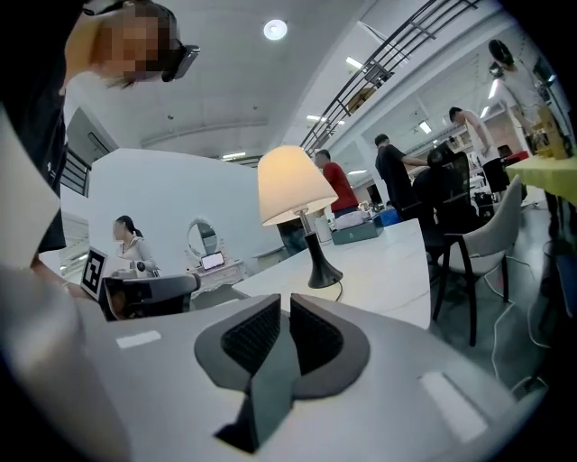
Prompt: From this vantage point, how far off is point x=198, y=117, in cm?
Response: 324.0cm

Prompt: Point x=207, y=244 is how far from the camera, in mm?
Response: 1990mm

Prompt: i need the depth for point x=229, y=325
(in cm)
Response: 6.2cm

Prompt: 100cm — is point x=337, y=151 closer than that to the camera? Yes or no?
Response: No

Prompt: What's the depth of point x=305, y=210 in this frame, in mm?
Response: 350mm

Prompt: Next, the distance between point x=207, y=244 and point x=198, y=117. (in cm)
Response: 433.5cm

